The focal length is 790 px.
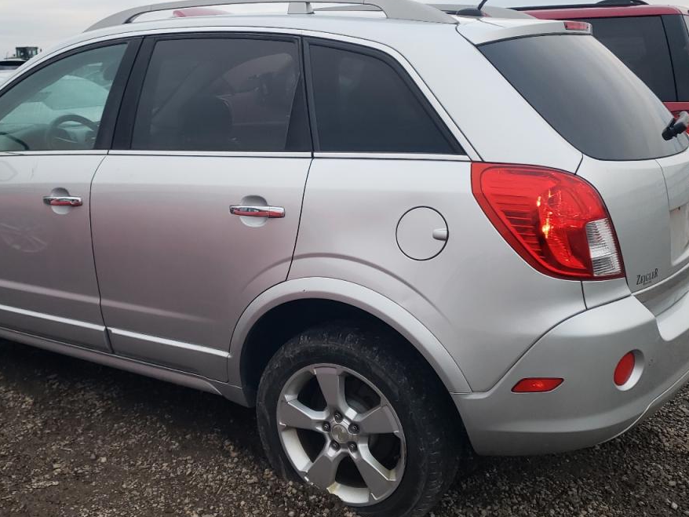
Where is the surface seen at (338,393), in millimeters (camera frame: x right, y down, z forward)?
(-20, 452, 2619)

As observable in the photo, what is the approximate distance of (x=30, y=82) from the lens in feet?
11.6

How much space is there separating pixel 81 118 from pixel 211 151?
805mm

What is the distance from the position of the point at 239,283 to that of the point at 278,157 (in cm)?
46

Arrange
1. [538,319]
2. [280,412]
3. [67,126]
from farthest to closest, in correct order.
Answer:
[67,126] → [280,412] → [538,319]

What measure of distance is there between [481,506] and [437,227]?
1132 millimetres

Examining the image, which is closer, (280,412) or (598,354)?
(598,354)

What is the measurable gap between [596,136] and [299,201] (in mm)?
944

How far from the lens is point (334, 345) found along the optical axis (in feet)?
8.40

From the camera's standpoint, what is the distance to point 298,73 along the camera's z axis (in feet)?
9.10

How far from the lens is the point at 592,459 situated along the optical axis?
3173 mm

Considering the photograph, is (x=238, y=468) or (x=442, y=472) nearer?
(x=442, y=472)

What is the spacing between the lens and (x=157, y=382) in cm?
390

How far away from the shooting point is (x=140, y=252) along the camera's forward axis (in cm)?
296

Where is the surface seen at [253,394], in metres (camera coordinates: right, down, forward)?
(-0.34, 0.52, 2.95)

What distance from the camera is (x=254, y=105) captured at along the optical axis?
9.36ft

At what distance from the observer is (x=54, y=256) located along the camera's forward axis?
3250 millimetres

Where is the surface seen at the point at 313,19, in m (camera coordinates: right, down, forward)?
(-0.11, -0.84, 2.81)

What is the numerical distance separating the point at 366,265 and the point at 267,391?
646 mm

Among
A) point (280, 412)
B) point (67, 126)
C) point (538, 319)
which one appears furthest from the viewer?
point (67, 126)

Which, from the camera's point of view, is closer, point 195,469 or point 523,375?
point 523,375

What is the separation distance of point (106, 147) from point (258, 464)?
1426 millimetres

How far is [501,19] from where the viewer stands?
9.78 feet
